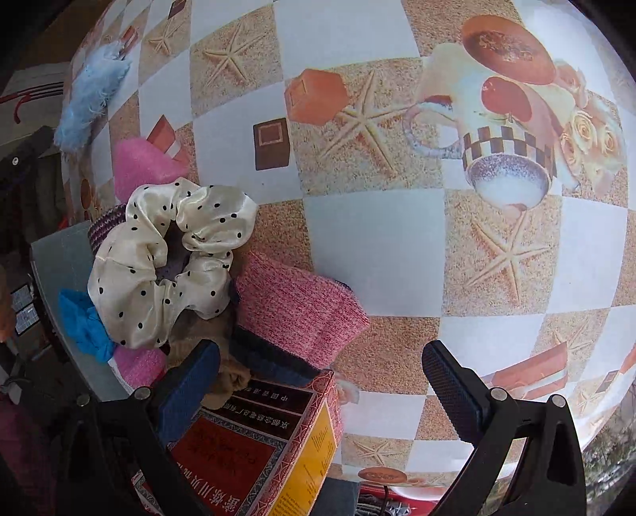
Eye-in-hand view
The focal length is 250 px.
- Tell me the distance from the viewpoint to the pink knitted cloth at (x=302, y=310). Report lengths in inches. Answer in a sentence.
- Seen from the camera, the pink knitted cloth at (x=302, y=310) lies at a depth of 4.3 in.
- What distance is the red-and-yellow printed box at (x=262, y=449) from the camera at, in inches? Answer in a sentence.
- From the lens, the red-and-yellow printed box at (x=262, y=449) is about 3.9 in away.
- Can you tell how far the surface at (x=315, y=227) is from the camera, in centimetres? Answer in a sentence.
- The distance from the camera to the surface at (x=315, y=227) is 11.9 cm.
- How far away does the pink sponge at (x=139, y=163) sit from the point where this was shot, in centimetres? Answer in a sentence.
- The pink sponge at (x=139, y=163) is at a depth of 11.3 cm.
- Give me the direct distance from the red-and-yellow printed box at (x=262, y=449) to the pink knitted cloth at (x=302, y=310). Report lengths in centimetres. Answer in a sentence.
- From the red-and-yellow printed box at (x=262, y=449) to the pink knitted cloth at (x=302, y=310) it is 7.8 cm.
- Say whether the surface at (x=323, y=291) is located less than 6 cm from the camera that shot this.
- No.
